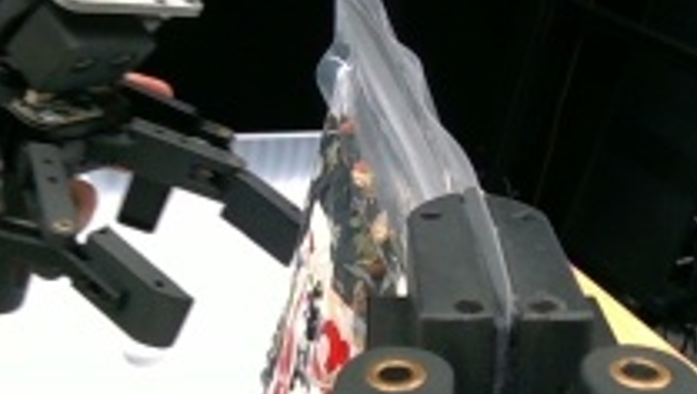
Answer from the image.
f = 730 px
[request] Give me the range from the camera to the point at [441, 75].
[a] 1561 mm
[b] 1032 mm
[c] 683 mm
[reply] a
[request] Straight-line distance, the point at [241, 332] to the point at [88, 1]?
[a] 181 mm
[b] 291 mm
[reply] b
[request] I want to know how far the point at [665, 282] is from the camera.
[a] 1658 mm
[b] 955 mm
[reply] a
[request] Distance of the point at [88, 1] from the lens?
[a] 157 mm
[b] 250 mm
[reply] b
[request] Let me check the distance from the point at [151, 198] to the point at [628, 242].
[a] 1590 mm
[b] 2287 mm
[reply] a
